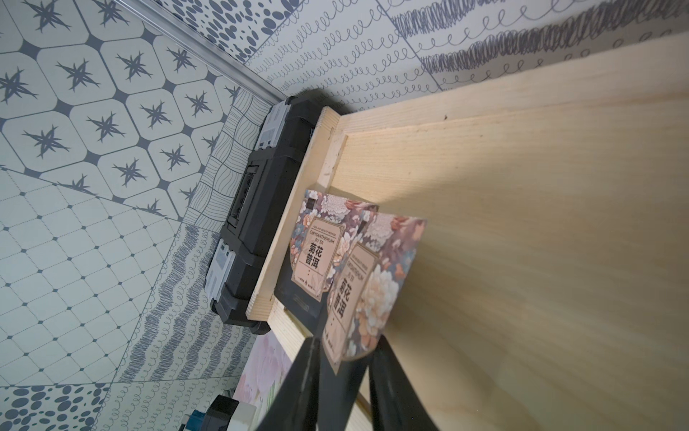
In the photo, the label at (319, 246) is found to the left of the gripper.
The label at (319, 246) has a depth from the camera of 176 mm.
